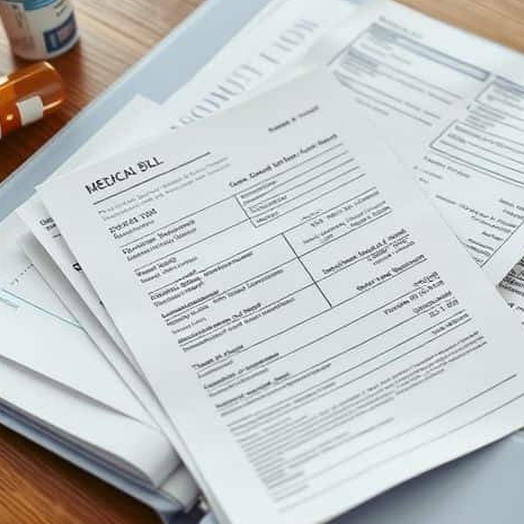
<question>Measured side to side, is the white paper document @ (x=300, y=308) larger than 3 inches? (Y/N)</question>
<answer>Y</answer>
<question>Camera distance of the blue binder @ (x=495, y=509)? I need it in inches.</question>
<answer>29.6 inches</answer>
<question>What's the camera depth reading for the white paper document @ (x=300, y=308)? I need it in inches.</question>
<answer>32.0 inches</answer>
